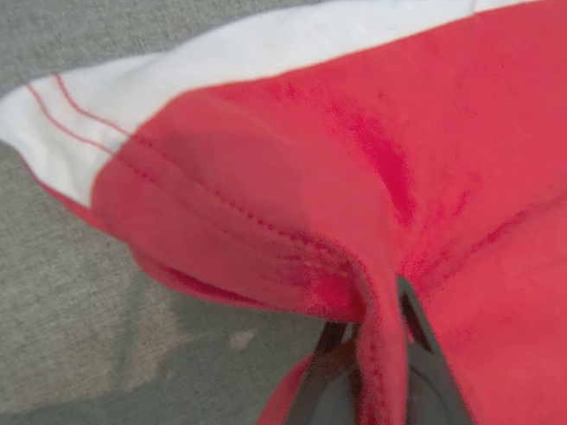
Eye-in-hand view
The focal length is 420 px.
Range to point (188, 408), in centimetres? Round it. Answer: The camera sees point (188, 408) at a depth of 14 centimetres.
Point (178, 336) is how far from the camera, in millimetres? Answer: The estimated depth of point (178, 336) from the camera is 140 millimetres.
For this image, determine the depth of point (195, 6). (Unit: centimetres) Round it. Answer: Point (195, 6) sits 15 centimetres from the camera.
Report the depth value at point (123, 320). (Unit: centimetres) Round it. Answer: Point (123, 320) appears at a camera distance of 14 centimetres.
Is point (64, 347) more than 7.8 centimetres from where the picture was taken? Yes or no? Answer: yes
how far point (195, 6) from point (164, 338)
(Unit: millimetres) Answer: The segment joining point (195, 6) and point (164, 338) has a length of 107 millimetres.
